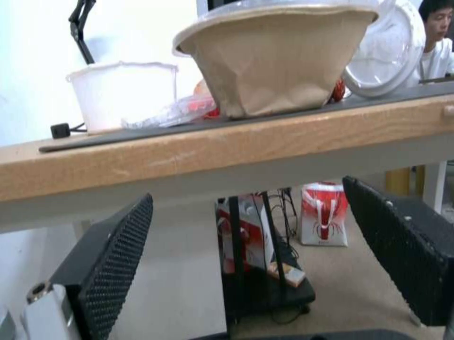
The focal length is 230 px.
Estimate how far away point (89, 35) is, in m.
0.735
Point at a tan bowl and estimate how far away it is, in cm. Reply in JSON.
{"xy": [276, 59], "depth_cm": 19.2}
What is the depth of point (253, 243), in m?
1.129
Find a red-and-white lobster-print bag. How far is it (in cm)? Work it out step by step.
Position in the image: (324, 199)
Edges: (301, 213), (345, 214)
Apparent size = sqrt((345 - 301)^2 + (214 - 213)^2) = 44 px
Real size: about 26.7 cm
Distance from the camera = focal length * real size / apparent size = 230 * 26.7 / 44 = 139.6 cm
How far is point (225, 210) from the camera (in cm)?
117.3
